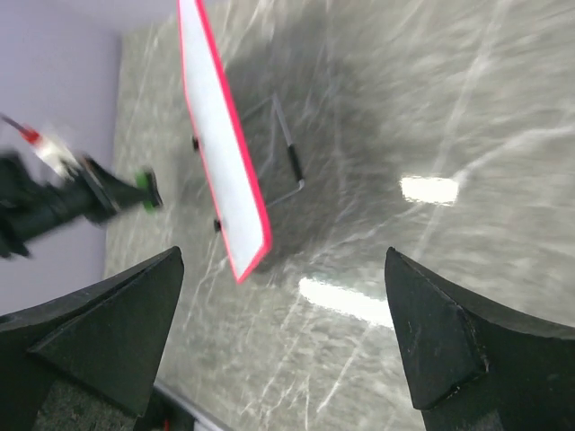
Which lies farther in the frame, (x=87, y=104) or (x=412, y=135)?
(x=87, y=104)

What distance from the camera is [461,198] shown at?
14.78 inches

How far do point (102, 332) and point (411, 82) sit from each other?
411mm

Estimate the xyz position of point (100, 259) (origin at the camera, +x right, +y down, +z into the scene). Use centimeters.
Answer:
(-46.4, 10.8, 83.6)

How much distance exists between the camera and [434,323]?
0.312ft

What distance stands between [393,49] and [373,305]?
12.22 inches

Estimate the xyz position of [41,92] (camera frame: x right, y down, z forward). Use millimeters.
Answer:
(-510, -246, 704)

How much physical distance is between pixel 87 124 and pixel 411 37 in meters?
0.701

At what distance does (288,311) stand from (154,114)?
481mm

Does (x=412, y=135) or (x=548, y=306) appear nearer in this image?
(x=548, y=306)

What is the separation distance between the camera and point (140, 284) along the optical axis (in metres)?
0.110

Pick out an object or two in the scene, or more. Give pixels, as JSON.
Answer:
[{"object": "black wire stand", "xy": [296, 165]}]

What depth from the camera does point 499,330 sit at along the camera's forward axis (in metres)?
0.067

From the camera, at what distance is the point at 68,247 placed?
77.9 cm

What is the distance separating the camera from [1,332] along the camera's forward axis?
63mm

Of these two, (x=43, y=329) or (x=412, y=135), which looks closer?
(x=43, y=329)

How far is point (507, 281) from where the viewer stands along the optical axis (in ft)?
1.145

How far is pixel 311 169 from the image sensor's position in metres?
0.487
